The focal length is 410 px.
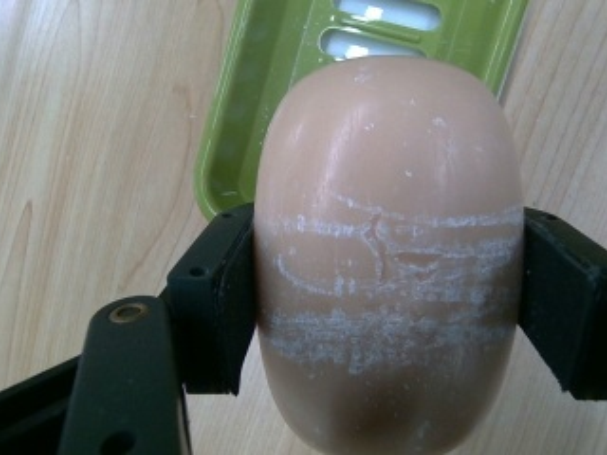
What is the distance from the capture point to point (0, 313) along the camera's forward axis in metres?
0.213

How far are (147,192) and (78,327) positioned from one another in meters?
0.074

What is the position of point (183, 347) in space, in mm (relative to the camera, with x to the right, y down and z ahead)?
(-19, 19, 67)

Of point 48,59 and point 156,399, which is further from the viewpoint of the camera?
point 48,59

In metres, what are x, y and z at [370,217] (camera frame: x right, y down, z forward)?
(0.011, -0.002, 0.064)

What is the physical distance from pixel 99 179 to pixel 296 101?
0.152 meters

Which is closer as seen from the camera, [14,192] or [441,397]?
[441,397]

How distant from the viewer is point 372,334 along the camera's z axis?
0.066 m

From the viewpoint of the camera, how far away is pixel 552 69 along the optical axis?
14.9cm

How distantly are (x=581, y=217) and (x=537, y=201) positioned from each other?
1.7cm

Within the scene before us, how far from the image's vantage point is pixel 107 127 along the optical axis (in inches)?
7.57

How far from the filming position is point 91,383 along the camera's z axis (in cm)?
5.2

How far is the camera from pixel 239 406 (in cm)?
18.8

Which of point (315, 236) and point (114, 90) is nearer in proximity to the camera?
point (315, 236)

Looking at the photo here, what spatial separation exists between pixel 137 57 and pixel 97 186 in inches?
2.38

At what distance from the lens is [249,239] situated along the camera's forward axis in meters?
0.077

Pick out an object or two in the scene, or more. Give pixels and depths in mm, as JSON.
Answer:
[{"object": "beige soap bar", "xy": [386, 236], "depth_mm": 64}]

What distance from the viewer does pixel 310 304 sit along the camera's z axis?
0.068 m
